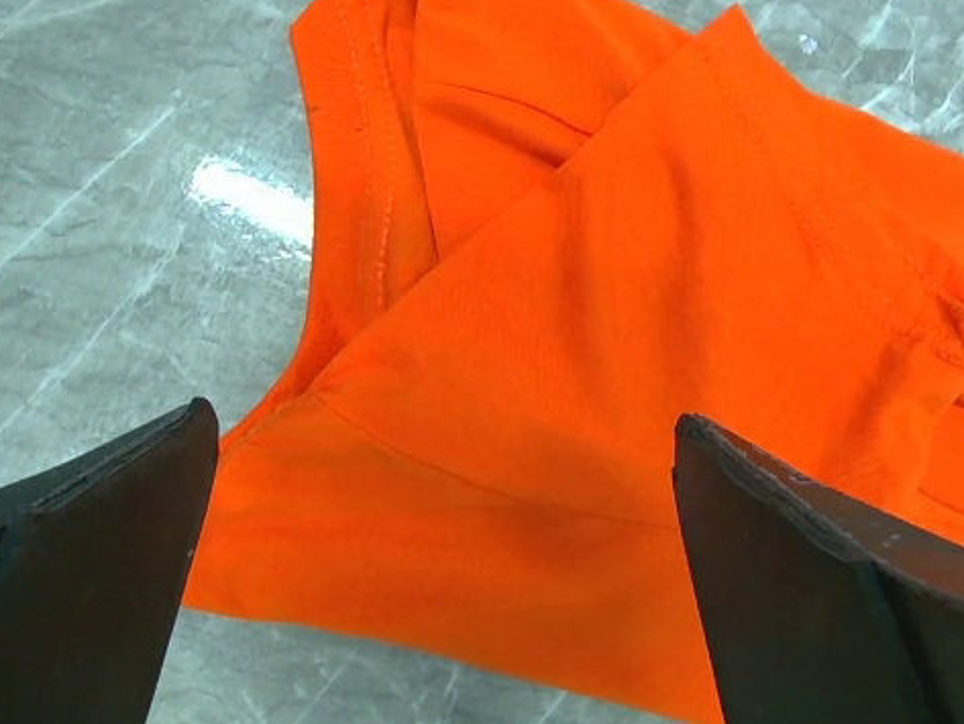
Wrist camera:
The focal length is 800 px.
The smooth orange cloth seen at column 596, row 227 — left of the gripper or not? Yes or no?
No.

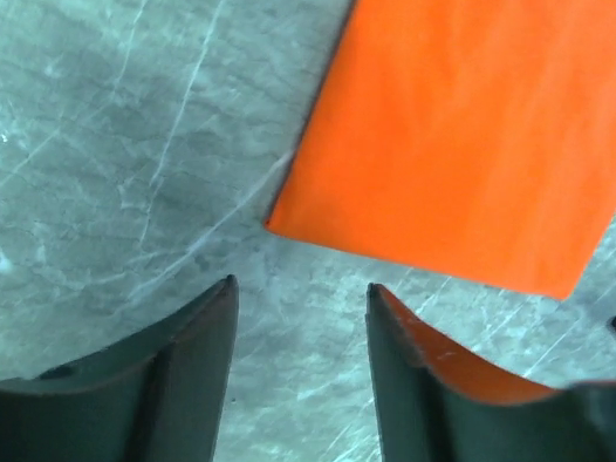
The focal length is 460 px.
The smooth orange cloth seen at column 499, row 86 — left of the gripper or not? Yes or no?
No.

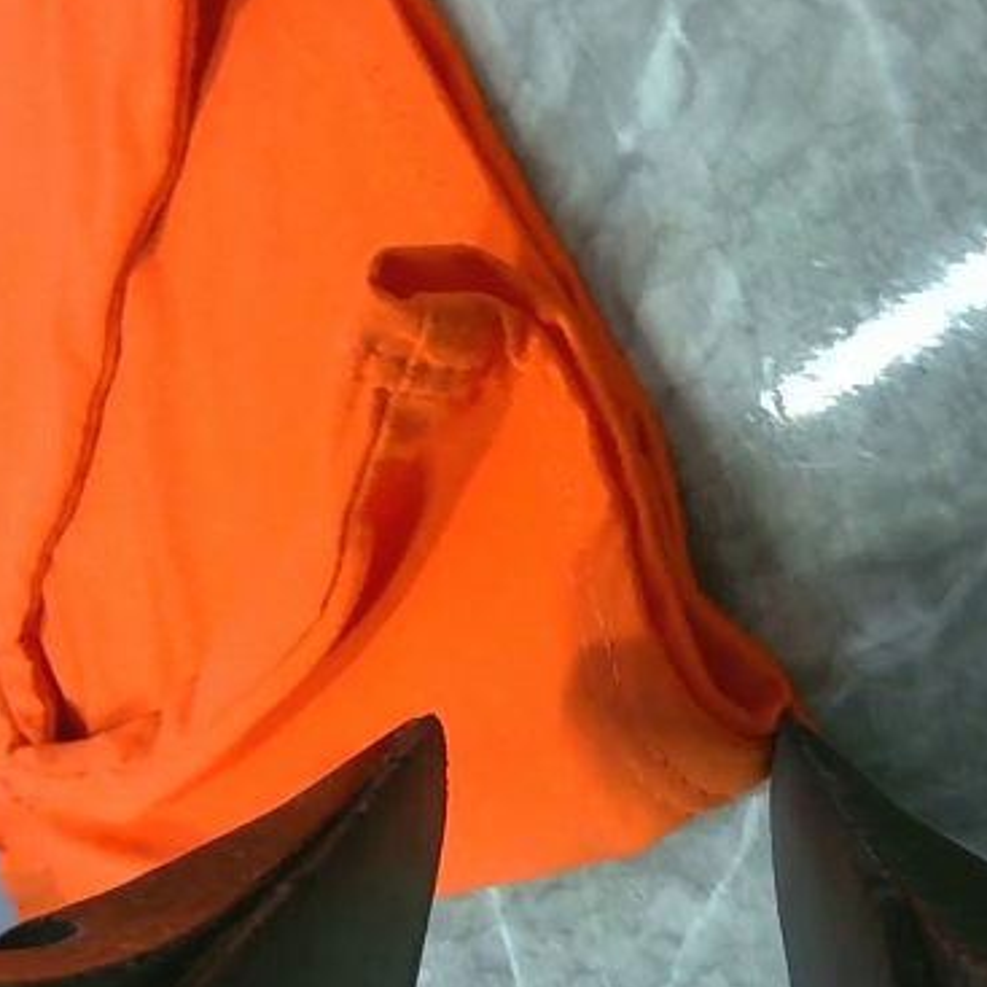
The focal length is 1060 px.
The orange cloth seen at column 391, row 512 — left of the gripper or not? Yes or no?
Yes.

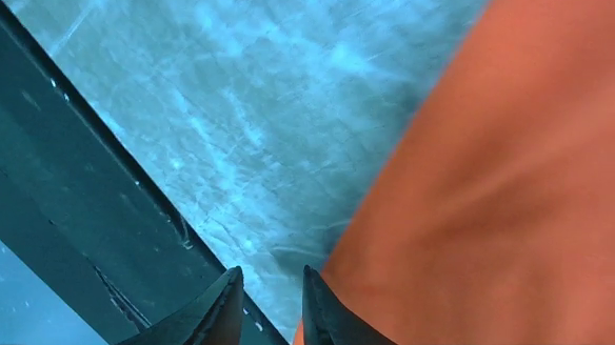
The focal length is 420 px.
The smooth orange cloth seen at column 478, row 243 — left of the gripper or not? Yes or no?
No.

